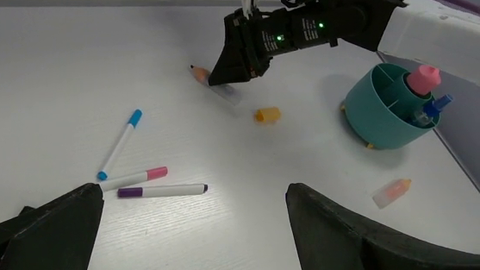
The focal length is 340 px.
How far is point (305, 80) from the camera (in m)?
0.669
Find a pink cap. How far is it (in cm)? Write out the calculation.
Position in the image: (423, 80)
Opposite edges: (417, 69), (432, 89)
Apparent span = sqrt((432 - 417)^2 + (89 - 69)^2) = 25 px
Actual span ≈ 4.0 cm
Depth = focal length * actual span / apparent span = 340 * 4.0 / 25 = 54.4 cm
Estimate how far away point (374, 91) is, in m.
0.564
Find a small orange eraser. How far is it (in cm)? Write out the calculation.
Position in the image: (270, 115)
Opposite edges: (254, 116), (280, 114)
Apparent span = sqrt((280 - 254)^2 + (116 - 114)^2) = 26 px
Actual span ≈ 4.5 cm
Depth = focal length * actual span / apparent span = 340 * 4.5 / 26 = 58.8 cm
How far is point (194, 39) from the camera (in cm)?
62.4
